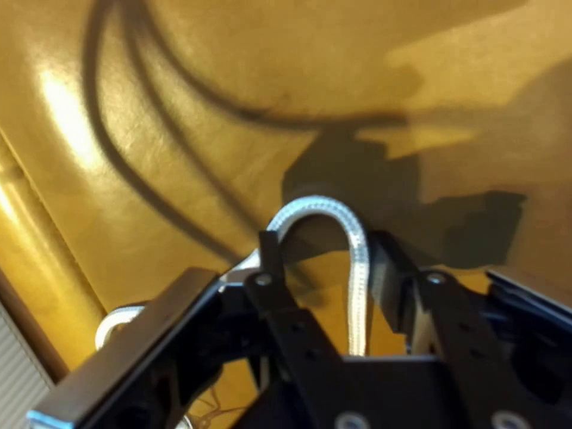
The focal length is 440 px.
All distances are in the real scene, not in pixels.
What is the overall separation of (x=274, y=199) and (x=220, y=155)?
0.088ft

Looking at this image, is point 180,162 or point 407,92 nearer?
point 407,92

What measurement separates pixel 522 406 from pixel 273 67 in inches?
4.63

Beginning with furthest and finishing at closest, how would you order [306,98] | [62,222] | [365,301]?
1. [62,222]
2. [365,301]
3. [306,98]

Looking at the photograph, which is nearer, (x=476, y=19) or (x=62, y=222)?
(x=476, y=19)

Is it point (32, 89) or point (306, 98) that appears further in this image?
point (32, 89)

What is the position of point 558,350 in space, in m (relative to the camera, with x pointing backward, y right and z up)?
(-0.112, 0.066, -0.033)

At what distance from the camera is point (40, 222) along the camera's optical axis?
205 millimetres

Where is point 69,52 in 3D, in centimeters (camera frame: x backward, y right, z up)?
(-16.4, -8.4, 6.3)

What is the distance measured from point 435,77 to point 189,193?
0.332ft

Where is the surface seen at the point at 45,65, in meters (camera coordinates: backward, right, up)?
(-0.169, -0.097, 0.060)

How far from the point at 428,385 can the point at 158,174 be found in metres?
0.132

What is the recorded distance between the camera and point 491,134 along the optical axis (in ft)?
0.458

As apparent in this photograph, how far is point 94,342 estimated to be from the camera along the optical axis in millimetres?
231

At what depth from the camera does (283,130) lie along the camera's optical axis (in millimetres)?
157

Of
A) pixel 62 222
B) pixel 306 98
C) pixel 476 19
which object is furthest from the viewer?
pixel 62 222

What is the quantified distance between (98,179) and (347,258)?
113 mm

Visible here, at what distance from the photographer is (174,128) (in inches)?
6.62

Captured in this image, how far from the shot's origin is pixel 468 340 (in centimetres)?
9.4

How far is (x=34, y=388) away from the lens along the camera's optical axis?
0.257 metres

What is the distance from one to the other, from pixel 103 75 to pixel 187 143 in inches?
1.64

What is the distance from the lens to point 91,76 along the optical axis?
6.57 inches

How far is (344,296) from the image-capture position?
182mm
